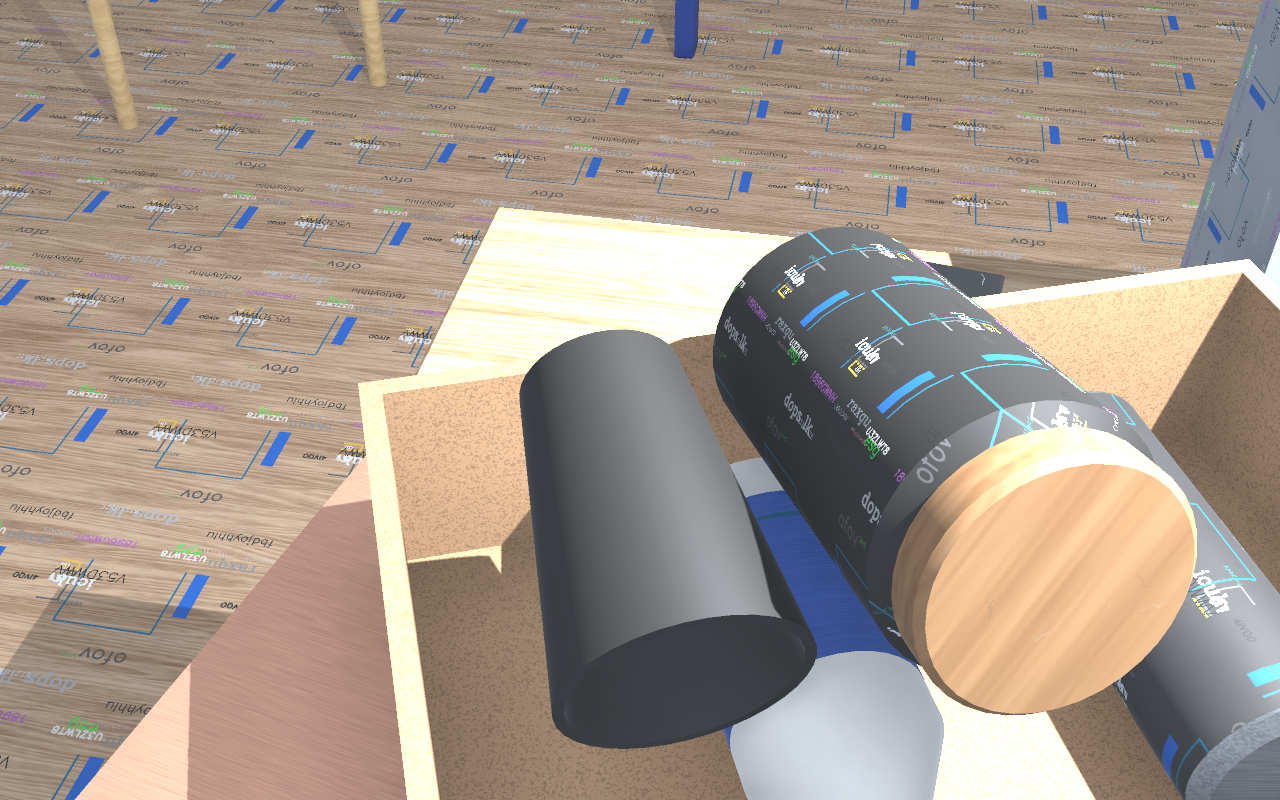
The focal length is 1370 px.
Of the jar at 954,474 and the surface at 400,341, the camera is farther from the surface at 400,341.
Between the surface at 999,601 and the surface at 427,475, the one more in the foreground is the surface at 999,601.
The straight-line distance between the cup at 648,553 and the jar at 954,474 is 7 cm.
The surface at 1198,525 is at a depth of 40 cm.
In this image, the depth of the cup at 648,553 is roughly 32 cm.
